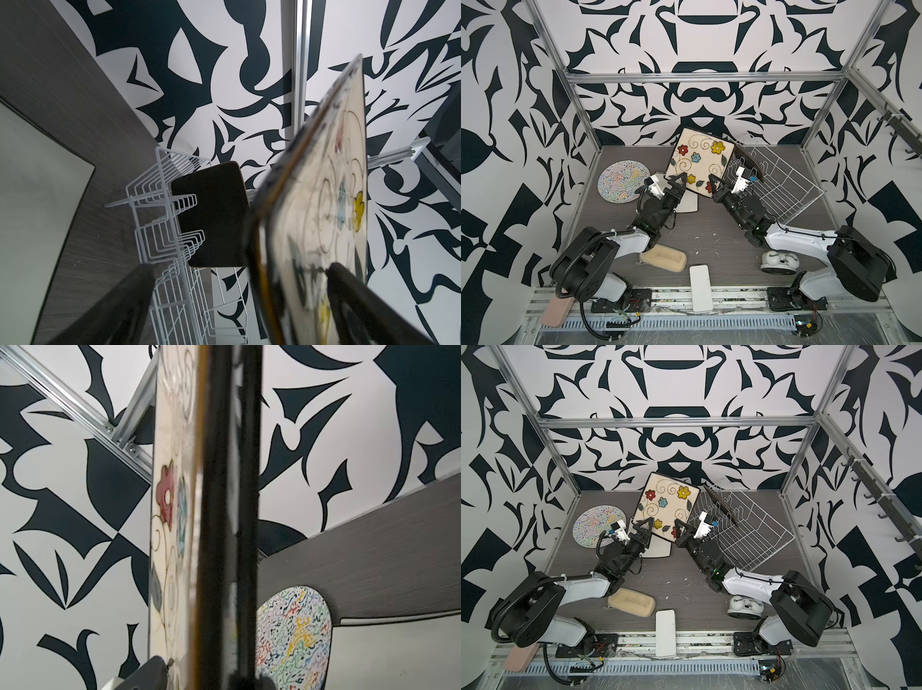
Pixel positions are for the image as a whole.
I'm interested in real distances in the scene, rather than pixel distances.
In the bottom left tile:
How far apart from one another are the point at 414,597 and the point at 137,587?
19.47 inches

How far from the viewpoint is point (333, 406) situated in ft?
1.78

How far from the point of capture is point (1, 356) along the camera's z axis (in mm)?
717

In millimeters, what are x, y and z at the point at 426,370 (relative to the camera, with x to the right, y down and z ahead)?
(243, -173, 454)

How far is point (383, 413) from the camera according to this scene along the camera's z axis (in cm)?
51.9

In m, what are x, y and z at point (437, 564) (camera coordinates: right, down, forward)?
(0.234, 0.048, 0.432)

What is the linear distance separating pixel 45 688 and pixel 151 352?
0.53 m

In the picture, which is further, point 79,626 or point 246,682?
point 79,626

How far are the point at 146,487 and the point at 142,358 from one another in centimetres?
27.4

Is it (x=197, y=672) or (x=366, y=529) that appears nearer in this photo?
(x=197, y=672)

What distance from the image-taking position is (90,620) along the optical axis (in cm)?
67.5

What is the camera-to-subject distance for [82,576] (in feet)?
2.25

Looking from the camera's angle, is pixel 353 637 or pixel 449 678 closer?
pixel 449 678

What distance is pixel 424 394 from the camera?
47.7 cm

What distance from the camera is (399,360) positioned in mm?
460

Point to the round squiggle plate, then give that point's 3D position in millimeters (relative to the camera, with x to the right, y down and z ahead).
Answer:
[292, 641], at (90, 166, 563)

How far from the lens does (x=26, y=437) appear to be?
0.70m

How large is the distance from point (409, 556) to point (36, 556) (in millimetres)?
588
